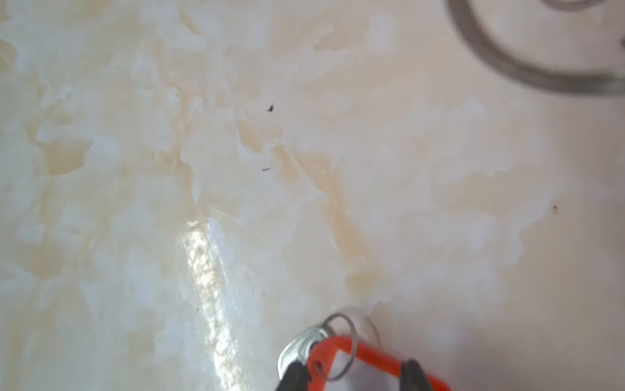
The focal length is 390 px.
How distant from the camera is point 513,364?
0.113m

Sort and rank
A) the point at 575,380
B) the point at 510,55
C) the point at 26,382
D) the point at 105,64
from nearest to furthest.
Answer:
the point at 575,380 → the point at 510,55 → the point at 26,382 → the point at 105,64

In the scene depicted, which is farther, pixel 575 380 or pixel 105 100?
pixel 105 100

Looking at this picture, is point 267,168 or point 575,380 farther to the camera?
point 267,168

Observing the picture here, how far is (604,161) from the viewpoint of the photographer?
116mm

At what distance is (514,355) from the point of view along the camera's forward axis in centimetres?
11.4

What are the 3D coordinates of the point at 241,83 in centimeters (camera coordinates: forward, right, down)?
(15.4, -2.7, -4.2)

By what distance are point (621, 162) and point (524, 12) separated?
0.060 metres

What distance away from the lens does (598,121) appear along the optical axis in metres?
0.119

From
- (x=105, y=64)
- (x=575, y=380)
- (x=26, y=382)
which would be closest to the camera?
(x=575, y=380)

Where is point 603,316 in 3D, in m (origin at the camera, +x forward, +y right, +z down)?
(0.109, 0.086, 0.033)

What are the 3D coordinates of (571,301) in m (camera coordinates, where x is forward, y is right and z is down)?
(0.112, 0.078, 0.030)

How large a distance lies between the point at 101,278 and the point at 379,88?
0.120m

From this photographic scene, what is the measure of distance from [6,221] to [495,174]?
18.5cm

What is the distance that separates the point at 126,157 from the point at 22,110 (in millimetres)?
57

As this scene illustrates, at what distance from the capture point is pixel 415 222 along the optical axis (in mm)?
128

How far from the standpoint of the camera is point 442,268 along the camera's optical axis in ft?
0.404

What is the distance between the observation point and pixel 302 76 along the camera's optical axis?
5.83 inches

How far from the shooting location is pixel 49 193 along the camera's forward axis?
16.5 centimetres

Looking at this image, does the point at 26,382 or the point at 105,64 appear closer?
the point at 26,382

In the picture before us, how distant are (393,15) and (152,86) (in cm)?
10.1

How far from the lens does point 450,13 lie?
13.8 cm

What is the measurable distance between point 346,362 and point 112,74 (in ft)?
0.468
